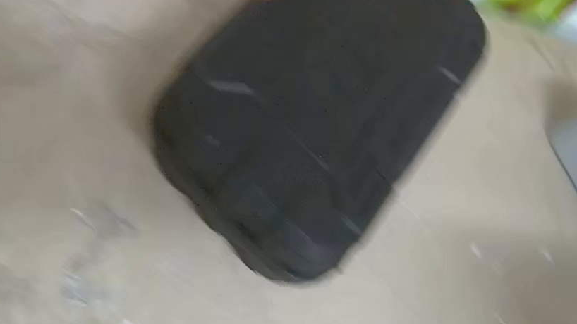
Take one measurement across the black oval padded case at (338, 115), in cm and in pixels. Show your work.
True span ~ 13.1 cm
Opposite edges: (232, 16), (403, 175)
Span in the image = sqrt((403 - 232)**2 + (175 - 16)**2) = 233 px
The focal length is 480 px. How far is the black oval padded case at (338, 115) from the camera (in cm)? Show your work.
Distance = focal length * true span / span in the image = 480 * 13.1 / 233 = 27.0 cm
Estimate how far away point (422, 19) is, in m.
0.327
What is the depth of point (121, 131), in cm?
30.1
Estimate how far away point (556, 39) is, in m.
0.495
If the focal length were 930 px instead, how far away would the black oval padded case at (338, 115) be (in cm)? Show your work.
Distance = focal length * true span / span in the image = 930 * 13.1 / 233 = 52.3 cm
